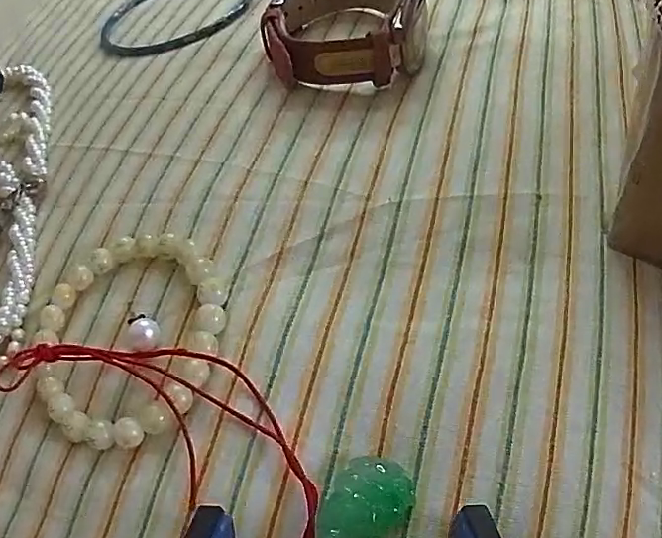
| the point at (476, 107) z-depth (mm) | 186 |
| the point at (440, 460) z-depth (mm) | 124 |
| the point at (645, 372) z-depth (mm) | 129 |
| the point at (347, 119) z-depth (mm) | 189 |
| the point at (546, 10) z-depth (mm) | 219 |
